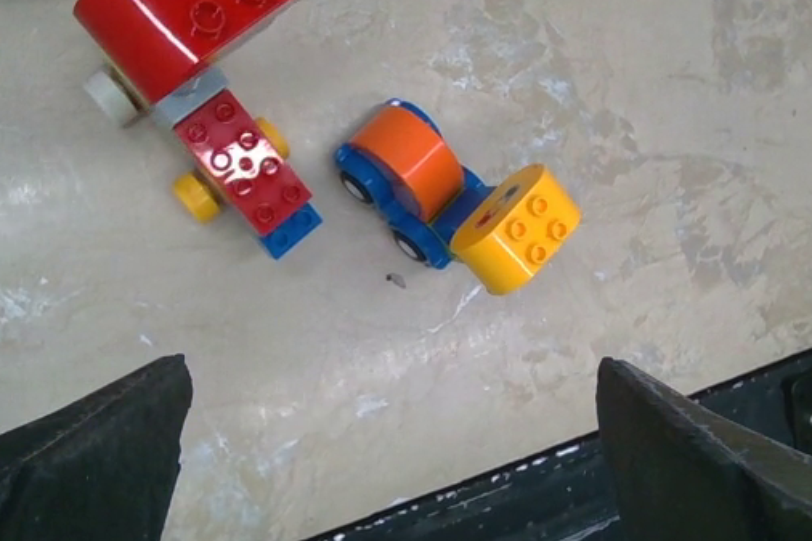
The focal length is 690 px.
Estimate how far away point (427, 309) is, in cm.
43.2
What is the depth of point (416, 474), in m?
0.44
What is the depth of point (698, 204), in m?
0.51
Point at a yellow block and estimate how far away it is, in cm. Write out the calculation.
Location: (511, 236)
Edge pixels: (474, 272), (560, 186)
Span in pixels = √((560 − 474)² + (272 − 186)²) = 122 px
Actual span ≈ 5.9 cm
Distance from the camera = focal length × actual span ÷ span in pixels = 690 × 5.9 ÷ 122 = 33.4 cm
